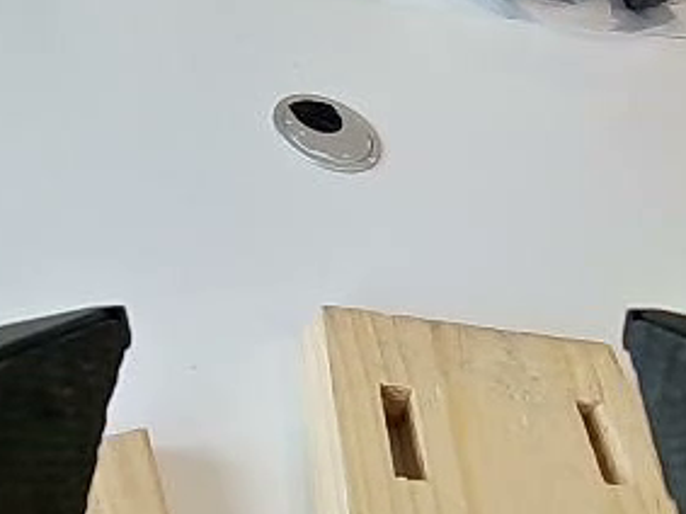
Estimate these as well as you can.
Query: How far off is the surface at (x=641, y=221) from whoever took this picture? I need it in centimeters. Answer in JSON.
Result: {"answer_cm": 43.8}
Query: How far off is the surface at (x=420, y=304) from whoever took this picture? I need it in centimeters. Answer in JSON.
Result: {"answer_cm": 31.9}
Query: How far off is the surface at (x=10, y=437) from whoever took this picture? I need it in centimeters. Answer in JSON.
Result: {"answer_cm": 7.2}
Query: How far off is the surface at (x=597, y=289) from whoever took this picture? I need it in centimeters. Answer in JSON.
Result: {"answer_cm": 37.6}
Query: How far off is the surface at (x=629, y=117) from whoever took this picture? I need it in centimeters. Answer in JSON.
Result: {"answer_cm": 53.0}
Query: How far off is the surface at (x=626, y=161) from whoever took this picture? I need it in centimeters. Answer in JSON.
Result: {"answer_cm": 48.5}
